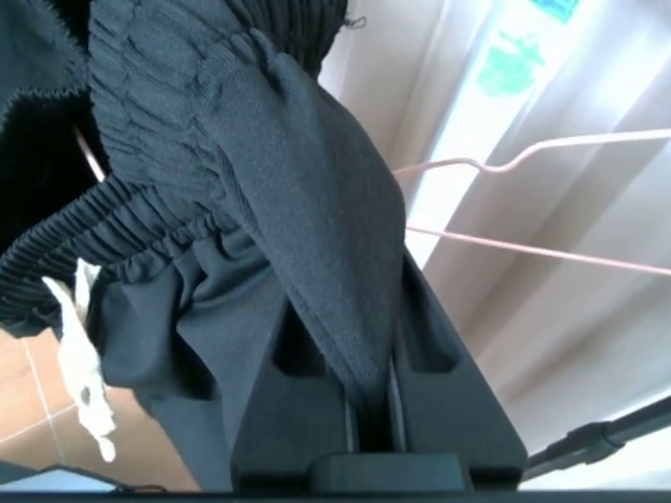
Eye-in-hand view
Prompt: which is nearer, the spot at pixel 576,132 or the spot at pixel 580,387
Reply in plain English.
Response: Of the spot at pixel 576,132 and the spot at pixel 580,387, the camera is closer to the spot at pixel 576,132.

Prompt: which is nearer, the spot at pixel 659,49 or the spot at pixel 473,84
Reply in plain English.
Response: Of the spot at pixel 659,49 and the spot at pixel 473,84, the camera is closer to the spot at pixel 659,49.

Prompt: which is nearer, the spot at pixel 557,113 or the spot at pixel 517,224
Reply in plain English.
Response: Of the spot at pixel 557,113 and the spot at pixel 517,224, the camera is closer to the spot at pixel 557,113.

